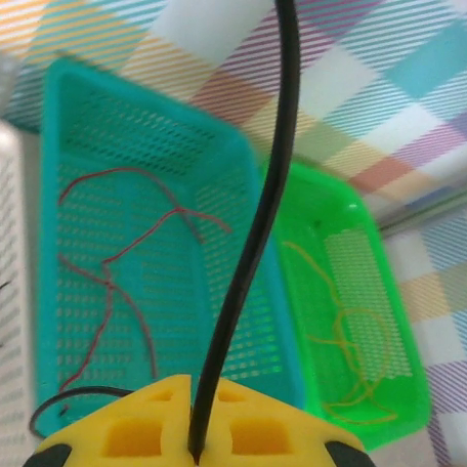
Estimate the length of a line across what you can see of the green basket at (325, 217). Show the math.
Real size ≈ 37.9 cm
Opposite edges: (326, 175), (376, 447)
Apparent size = √((376 - 326)² + (447 - 175)²) = 277 px
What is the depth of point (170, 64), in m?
0.413
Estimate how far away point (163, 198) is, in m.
0.525
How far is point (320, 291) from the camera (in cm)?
65.5
